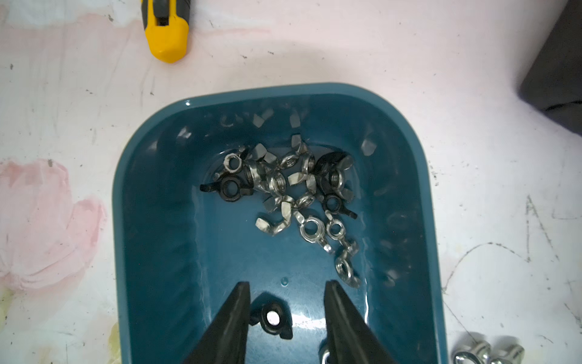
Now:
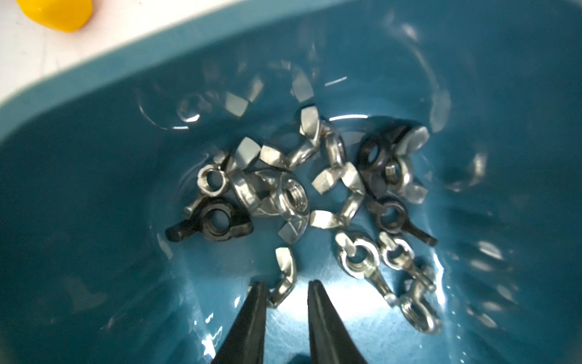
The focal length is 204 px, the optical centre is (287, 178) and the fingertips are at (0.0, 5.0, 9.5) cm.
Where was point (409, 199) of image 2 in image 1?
[344, 196]
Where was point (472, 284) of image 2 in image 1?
[381, 257]
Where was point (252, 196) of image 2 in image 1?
[258, 176]
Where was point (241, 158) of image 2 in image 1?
[256, 154]
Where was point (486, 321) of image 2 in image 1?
[388, 283]
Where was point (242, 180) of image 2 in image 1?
[254, 165]
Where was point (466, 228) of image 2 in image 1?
[378, 219]
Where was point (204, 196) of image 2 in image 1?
[226, 171]
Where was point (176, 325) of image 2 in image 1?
[189, 251]
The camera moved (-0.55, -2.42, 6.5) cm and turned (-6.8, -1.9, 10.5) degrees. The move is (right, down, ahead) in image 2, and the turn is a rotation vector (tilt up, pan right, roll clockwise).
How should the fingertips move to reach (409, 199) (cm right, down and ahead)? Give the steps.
In image 1: (344, 196)
Lens distortion: small
Without the rotation = (344, 196) rotated by (6.8, 1.9, -10.5) degrees = (351, 161)
Shift in x = 351 - 409 = -58 px
Pixels from centre = 351 - 287 = 64 px
Depth = (focal length · move right - pixels from centre · move ahead) / shift = (204 · (-0.55) - 64 · 6.5) / (-58) = (-112.2 - 416) / (-58) = -528.2 / (-58) = 9.1 cm
Right of the camera = (x - centre x) · depth / focal length = (409 - 287) · 9.1 / 204 = 5.4 cm
Down from the camera = (y - centre y) · depth / focal length = (199 - 178) · 9.1 / 204 = 0.9 cm
Offset = (right, down, depth) - fingertips = (5.4, 0.9, 9.1) - (0.0, 5.0, 9.5) = (5.4, -4.1, -0.4) cm
Is that point where the fingertips would close? no
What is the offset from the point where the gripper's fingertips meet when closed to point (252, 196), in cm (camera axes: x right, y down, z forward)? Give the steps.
In image 1: (258, 176)
Lens distortion: small
Without the rotation = (258, 176) rotated by (6.8, 1.9, -10.5) degrees = (263, 157)
Shift in y = 157 - 196 = -39 px
Pixels from centre = 157 - 178 = -21 px
Depth = (focal length · move down - pixels from centre · move ahead) / shift = (204 · (-2.42) - (-21) · 6.5) / (-39) = (-493.68 - (-136.5)) / (-39) = -357.18 / (-39) = 9.2 cm
Right of the camera = (x - centre x) · depth / focal length = (252 - 287) · 9.2 / 204 = -1.6 cm
Down from the camera = (y - centre y) · depth / focal length = (196 - 178) · 9.2 / 204 = 0.8 cm
Offset = (right, down, depth) - fingertips = (-1.6, 0.8, 9.2) - (0.0, 5.0, 9.5) = (-1.6, -4.2, -0.3) cm
Is that point where the fingertips would close? no
